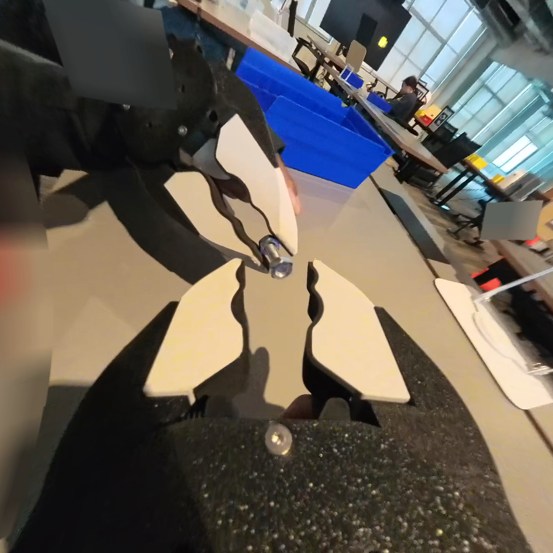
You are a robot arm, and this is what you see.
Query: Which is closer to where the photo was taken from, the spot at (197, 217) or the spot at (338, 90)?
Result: spot at (197, 217)
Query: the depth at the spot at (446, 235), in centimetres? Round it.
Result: 347
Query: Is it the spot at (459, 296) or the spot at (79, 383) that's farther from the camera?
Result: spot at (459, 296)
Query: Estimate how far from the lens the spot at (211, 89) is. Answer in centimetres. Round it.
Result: 14
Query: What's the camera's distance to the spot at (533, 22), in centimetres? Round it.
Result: 426
